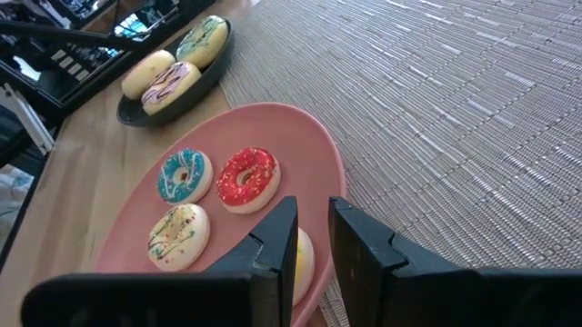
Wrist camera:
Before I do anything, I need to know how wide the donut at (247, 182) is.
Answer: 0.047 m
Estimate the true distance between the donut at (247, 182) and the black plate at (191, 98).
Answer: 0.183 m
Which is the closer of the two, the donut at (247, 182) or the black plate at (191, 98)?
Answer: the donut
